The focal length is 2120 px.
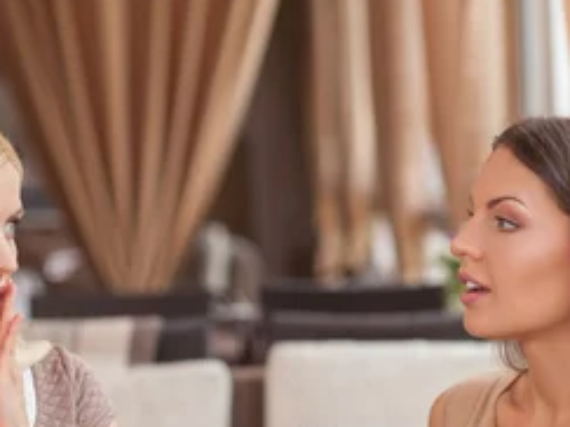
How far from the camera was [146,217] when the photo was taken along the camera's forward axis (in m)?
8.43

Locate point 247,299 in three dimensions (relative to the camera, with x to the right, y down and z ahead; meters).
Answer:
(-0.20, 0.45, 11.26)

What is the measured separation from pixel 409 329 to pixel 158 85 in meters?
3.30

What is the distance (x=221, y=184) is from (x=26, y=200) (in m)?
1.27

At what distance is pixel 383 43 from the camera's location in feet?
27.4

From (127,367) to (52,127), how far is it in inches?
134

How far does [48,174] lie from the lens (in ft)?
27.9

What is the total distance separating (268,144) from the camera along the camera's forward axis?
11.9m

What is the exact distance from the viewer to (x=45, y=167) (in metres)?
8.51

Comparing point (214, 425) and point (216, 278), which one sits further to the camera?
point (216, 278)

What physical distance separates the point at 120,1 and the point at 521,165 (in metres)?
6.47

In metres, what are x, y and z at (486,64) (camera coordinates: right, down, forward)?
(0.59, -0.44, 6.27)

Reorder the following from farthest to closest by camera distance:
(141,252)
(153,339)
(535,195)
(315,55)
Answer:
(315,55) → (141,252) → (153,339) → (535,195)

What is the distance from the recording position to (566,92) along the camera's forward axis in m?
6.46

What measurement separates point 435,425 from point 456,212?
3.69 meters

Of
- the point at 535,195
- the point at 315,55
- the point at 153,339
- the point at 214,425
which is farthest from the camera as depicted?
the point at 315,55

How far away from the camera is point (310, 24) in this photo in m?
11.5

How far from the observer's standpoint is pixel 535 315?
215 centimetres

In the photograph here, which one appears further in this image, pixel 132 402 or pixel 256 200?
pixel 256 200

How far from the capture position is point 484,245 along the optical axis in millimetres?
2153

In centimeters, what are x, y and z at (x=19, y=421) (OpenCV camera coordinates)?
(-29, 23, 232)

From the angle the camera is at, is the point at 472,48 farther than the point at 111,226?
No

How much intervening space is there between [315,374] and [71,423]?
7.83ft
